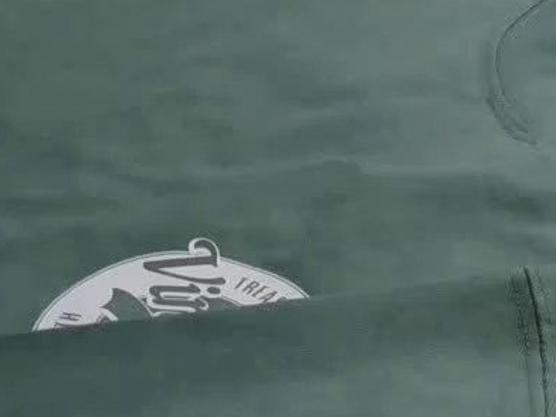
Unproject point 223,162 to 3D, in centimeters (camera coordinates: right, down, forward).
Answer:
(-1.8, -1.5, 42.8)

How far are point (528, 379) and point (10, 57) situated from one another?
0.247 metres

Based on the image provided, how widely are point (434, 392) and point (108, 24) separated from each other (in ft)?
0.784

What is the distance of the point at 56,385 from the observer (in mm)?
335

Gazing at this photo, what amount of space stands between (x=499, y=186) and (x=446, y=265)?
0.141 feet

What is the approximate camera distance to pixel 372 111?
17.84 inches

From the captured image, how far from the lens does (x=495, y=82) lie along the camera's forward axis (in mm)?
469

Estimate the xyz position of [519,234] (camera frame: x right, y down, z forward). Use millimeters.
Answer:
(71, 8, 393)

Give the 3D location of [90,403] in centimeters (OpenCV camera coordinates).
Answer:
(-4.8, 5.0, 32.9)

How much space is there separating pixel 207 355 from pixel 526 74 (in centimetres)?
19.0

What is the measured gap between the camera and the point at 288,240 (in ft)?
1.280

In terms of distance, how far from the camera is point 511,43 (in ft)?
1.621

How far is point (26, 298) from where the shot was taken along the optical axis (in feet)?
1.203

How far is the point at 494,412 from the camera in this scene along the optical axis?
0.328 meters

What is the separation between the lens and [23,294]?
36.8 centimetres

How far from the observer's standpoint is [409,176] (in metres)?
0.416

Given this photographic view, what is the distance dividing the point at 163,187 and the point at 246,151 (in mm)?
35
